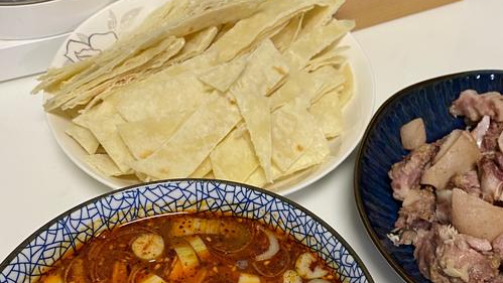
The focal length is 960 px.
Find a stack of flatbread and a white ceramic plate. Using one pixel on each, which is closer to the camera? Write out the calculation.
Stack of flatbread: at (214, 86), depth ~ 57.5 cm
White ceramic plate: at (134, 15), depth ~ 63.7 cm
Compare the depths: 57.5 < 63.7
Closer to the camera: stack of flatbread
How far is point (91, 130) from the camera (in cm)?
55.4
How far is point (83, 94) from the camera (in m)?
0.561
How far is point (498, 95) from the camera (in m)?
0.615
